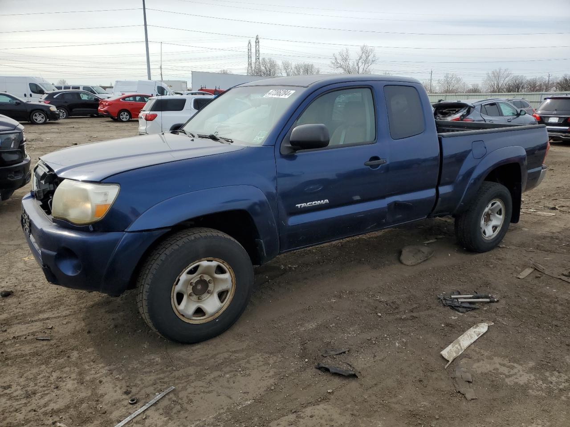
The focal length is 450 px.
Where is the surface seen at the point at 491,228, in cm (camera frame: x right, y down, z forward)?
(232, 17, 506)

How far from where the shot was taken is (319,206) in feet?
11.9

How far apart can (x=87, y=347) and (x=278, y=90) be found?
2.52 metres

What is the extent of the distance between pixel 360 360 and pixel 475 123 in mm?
3996

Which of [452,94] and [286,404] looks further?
[452,94]

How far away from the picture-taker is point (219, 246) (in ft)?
10.2

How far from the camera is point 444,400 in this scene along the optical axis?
267 cm

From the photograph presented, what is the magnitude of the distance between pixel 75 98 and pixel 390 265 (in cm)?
2604

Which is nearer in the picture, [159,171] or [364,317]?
[159,171]

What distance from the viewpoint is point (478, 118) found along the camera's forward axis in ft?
38.5

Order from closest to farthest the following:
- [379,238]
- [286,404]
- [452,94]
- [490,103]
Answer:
[286,404], [379,238], [490,103], [452,94]

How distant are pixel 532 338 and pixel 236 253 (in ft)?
7.55

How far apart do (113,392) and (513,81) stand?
69.1 metres

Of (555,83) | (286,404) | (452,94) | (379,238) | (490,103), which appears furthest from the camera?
(555,83)

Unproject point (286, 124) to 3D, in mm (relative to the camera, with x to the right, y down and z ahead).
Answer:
(12, -690, 3494)

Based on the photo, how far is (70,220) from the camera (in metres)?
2.88

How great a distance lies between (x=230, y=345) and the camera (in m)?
3.22

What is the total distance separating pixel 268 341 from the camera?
3283mm

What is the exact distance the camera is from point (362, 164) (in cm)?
380

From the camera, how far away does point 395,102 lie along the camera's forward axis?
418 cm

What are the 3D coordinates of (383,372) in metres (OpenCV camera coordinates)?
(0.64, 1.04, 2.92)

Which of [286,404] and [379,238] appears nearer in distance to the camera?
[286,404]

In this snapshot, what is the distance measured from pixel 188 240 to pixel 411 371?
1701 mm
